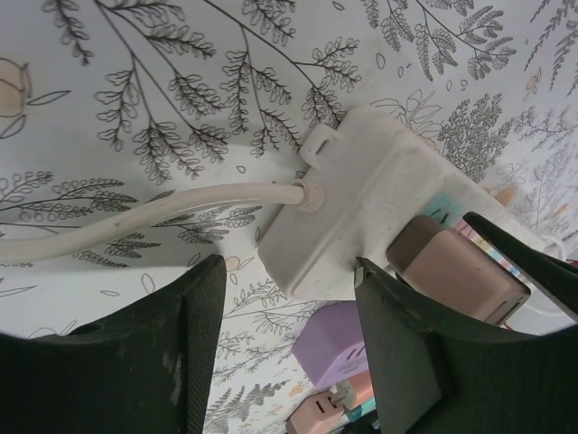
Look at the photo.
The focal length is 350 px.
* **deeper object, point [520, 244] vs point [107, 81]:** point [520, 244]
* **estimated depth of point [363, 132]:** 13 cm
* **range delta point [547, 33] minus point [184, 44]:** 8 cm
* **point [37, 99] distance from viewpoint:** 8 cm
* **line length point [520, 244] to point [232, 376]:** 18 cm
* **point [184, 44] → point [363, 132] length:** 7 cm
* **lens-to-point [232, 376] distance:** 23 cm
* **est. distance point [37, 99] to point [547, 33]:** 22 cm
